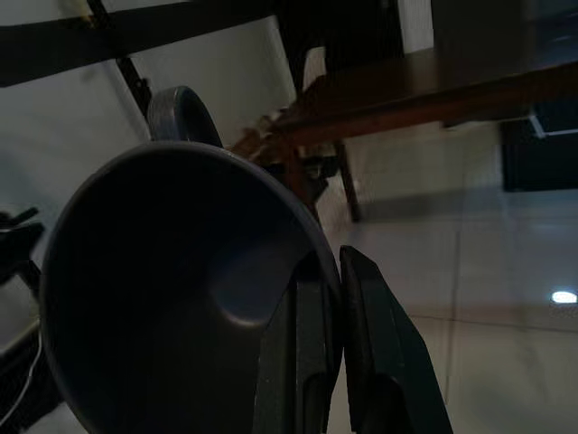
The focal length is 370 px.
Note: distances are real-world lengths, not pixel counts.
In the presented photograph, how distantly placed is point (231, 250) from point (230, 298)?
2.3cm

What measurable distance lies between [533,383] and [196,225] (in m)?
0.921

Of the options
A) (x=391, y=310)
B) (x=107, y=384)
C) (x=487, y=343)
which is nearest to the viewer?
(x=391, y=310)

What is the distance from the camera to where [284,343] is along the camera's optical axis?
71 mm

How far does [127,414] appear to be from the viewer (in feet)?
0.347

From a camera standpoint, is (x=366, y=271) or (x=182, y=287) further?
(x=182, y=287)

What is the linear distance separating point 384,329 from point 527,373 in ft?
3.061

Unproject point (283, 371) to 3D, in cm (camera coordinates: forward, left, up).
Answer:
(6.7, 0.1, -2.9)

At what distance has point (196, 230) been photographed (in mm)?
127

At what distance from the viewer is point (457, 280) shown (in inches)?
42.56

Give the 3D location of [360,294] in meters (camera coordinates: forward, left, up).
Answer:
(0.080, -0.016, -0.018)

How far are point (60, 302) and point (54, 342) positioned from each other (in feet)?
0.035

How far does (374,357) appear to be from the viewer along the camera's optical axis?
67mm

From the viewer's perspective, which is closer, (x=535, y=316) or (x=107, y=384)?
(x=107, y=384)

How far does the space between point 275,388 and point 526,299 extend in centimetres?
109.6

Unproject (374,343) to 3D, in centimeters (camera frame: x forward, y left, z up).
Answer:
(6.9, -1.6, -2.4)

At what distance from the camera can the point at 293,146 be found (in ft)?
2.904

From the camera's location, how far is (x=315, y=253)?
0.087 m

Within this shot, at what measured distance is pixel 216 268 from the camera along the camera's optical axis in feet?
0.454

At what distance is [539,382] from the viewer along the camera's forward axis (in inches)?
30.44

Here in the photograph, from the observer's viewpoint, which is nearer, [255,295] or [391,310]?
[391,310]

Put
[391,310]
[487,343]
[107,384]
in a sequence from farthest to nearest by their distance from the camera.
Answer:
[487,343] → [107,384] → [391,310]

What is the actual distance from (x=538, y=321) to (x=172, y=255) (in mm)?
1022
